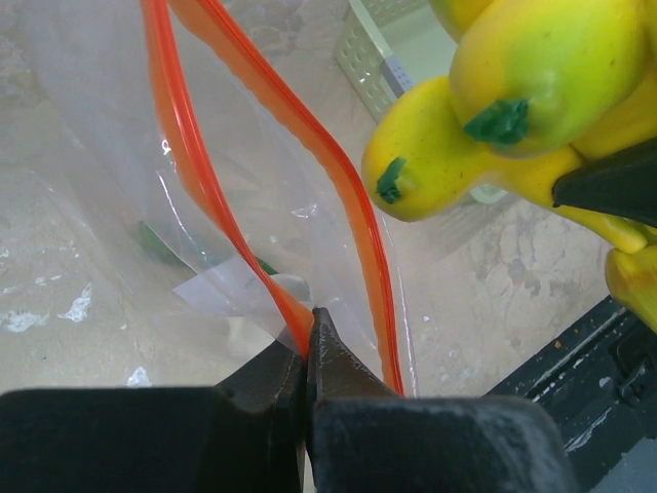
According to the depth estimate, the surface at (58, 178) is 30.3 cm from the camera.
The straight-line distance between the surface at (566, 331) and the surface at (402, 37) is 36.3 cm.
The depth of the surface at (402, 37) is 41.8 cm.
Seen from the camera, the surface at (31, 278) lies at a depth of 28.9 cm.
